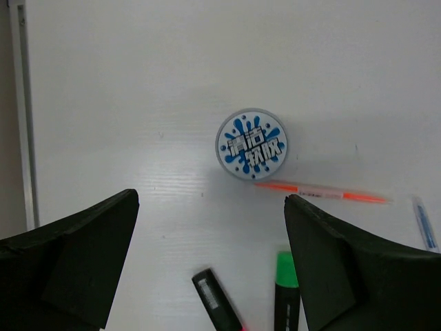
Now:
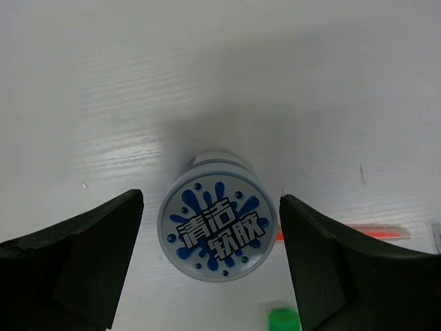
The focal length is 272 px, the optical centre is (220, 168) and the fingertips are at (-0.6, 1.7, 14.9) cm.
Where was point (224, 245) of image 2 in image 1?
[255, 157]
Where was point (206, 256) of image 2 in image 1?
[242, 163]
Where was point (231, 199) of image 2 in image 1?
[263, 128]
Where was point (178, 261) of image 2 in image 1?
[224, 164]
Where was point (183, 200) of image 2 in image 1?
[234, 124]
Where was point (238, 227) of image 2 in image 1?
[265, 146]
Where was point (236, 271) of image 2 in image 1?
[260, 176]
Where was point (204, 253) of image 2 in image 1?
[242, 160]
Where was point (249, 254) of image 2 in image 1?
[270, 165]
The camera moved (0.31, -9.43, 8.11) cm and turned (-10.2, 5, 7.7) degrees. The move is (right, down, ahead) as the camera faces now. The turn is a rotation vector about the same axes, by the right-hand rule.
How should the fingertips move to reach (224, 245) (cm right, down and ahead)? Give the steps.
Match in image 1: (255, 157)
Lens distortion: small
With the camera's turn undone = (255, 157) rotated by (10.2, -5, -7.7) degrees = (227, 105)
Disparity in y = 105 - 245 = -140 px
Pixels from centre = 105 - 168 = -63 px
Depth = (focal length · move down - pixels from centre · move ahead) / disparity = (272 · (-9.43) - (-63) · 8.11) / (-140) = (-2564.96 - (-510.93)) / (-140) = -2054.03 / (-140) = 14.7 cm
Right of the camera = (x - centre x) · depth / focal length = (224 - 220) · 14.7 / 272 = 0.2 cm
Down from the camera = (y - centre y) · depth / focal length = (245 - 168) · 14.7 / 272 = 4.2 cm
From the fingertips = (right, down, depth) - fingertips = (0.2, 4.2, 14.7) - (-0.6, 1.7, 14.9) = (0.8, 2.5, -0.2) cm
Would closing now pinch that exact spot? maybe
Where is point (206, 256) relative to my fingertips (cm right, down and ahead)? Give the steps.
Match in image 1: (242, 163)
Lens distortion: small
With the camera's turn undone = (242, 163) rotated by (10.2, -5, -7.7) degrees = (214, 113)
Disparity in y = 113 - 256 = -143 px
Pixels from centre = 113 - 168 = -55 px
Depth = (focal length · move down - pixels from centre · move ahead) / disparity = (272 · (-9.43) - (-55) · 8.11) / (-143) = (-2564.96 - (-446.05)) / (-143) = -2118.91 / (-143) = 14.8 cm
Right of the camera = (x - centre x) · depth / focal length = (206 - 220) · 14.8 / 272 = -0.8 cm
Down from the camera = (y - centre y) · depth / focal length = (256 - 168) · 14.8 / 272 = 4.8 cm
From the fingertips = (right, down, depth) - fingertips = (-0.8, 4.8, 14.8) - (-0.6, 1.7, 14.9) = (-0.2, 3.1, -0.1) cm
Would closing now pinch that exact spot? no
